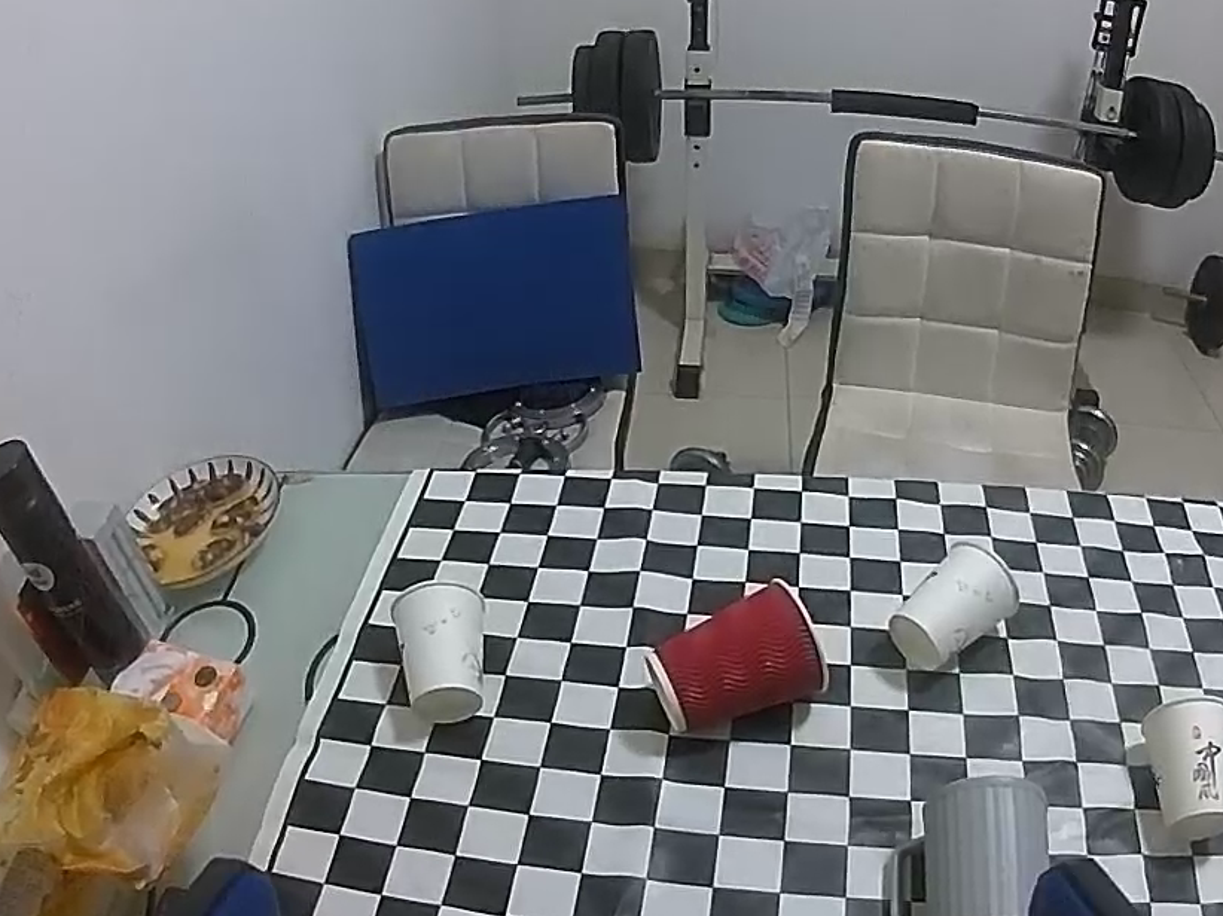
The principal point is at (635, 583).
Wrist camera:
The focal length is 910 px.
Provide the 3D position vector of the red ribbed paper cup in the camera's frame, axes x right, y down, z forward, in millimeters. [72, 42, 620]
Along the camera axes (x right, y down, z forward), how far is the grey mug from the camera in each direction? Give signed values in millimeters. [184, 173, 500]
